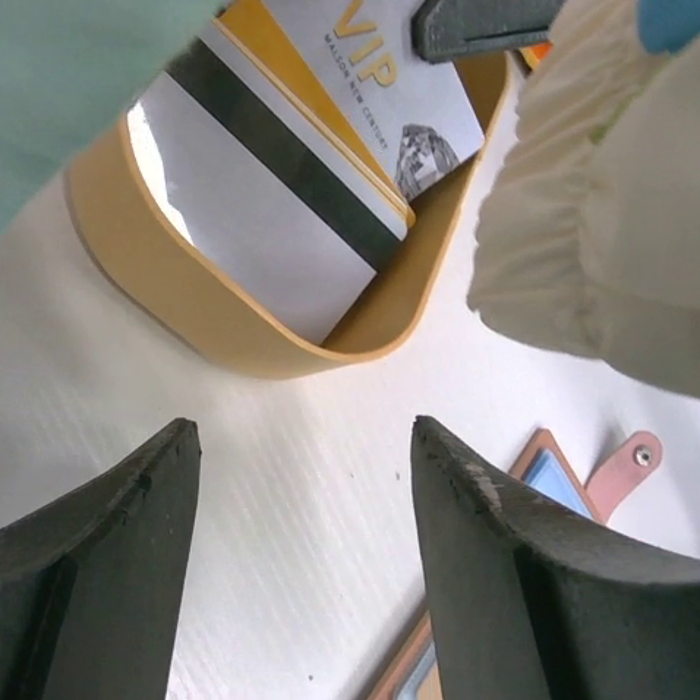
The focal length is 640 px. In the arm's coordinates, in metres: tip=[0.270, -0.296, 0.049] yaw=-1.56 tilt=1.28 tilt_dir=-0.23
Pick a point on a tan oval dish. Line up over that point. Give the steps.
Tan oval dish: pixel (148, 259)
Spot straight below the gripper: (303, 432)
Gap right in the image ~ -0.037 m
Gap up in the image ~ 0.038 m
Image right, in the arm's axes = (cos(yaw), sin(yaw)) = (cos(-1.56), sin(-1.56)) = (0.011, -1.000)
Image up, in the arm's axes = (-sin(yaw), cos(yaw)) = (1.000, 0.011)
Move = gap right * image right + gap up * image up = -0.037 * (0.011, -1.000) + 0.038 * (1.000, 0.011) = (0.038, 0.037) m
Goal = tip + move = (0.270, -0.296) + (0.038, 0.037) = (0.308, -0.259) m
Length of the move = sqrt(0.038**2 + 0.037**2) = 0.053 m
Lined up before moving (within 0.02 m)? 0.053 >= 0.02, so no
